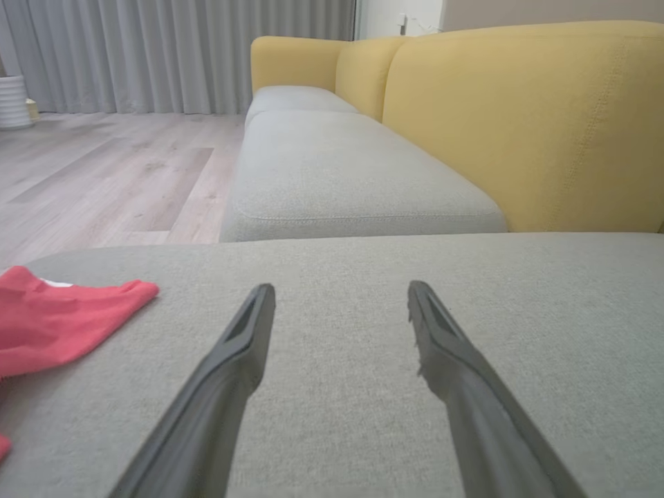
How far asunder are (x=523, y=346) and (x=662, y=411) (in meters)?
0.099

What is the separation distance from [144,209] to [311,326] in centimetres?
136.8

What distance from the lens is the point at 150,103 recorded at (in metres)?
3.371

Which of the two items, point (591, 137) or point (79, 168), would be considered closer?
point (591, 137)

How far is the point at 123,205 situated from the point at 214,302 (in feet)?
4.508

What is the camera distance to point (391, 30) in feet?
7.539

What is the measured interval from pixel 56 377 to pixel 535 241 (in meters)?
0.542

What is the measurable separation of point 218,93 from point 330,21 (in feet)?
4.261

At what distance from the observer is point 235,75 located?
338.8 centimetres

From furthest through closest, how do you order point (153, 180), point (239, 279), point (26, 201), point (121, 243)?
point (153, 180), point (26, 201), point (121, 243), point (239, 279)

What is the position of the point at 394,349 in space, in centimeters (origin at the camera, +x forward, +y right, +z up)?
(26.1, 4.9, -7.9)

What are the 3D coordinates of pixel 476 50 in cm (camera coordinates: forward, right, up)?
(86.9, 37.3, 51.1)

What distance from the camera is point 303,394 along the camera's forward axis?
0.225 m

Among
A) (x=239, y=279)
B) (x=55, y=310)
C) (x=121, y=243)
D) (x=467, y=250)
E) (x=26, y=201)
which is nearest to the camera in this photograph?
(x=55, y=310)

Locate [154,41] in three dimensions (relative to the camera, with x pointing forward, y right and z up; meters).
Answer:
(3.133, -1.627, 1.909)

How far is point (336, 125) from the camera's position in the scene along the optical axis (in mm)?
1171

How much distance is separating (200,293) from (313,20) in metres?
3.717

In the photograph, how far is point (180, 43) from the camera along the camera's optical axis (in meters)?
3.173

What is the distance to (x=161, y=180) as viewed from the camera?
5.595ft

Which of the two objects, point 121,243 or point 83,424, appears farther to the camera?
point 121,243

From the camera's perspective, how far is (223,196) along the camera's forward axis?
1.560 metres

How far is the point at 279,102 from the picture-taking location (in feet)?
5.932
